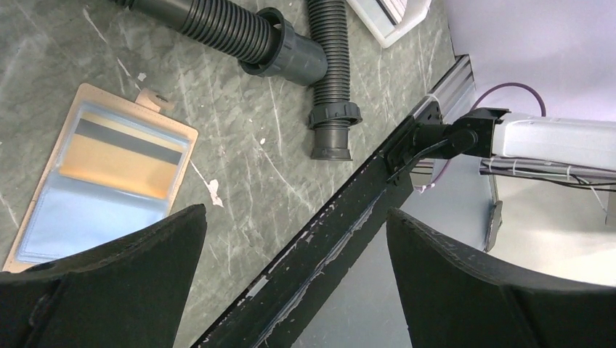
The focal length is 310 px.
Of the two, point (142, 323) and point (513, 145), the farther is point (513, 145).
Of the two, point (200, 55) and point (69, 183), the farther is point (200, 55).
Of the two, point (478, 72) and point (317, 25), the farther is point (478, 72).
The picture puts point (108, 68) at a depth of 265 mm.
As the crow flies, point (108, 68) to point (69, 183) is 102 mm.
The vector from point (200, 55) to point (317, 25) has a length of 151 mm.
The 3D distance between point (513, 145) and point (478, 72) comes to 362 mm.
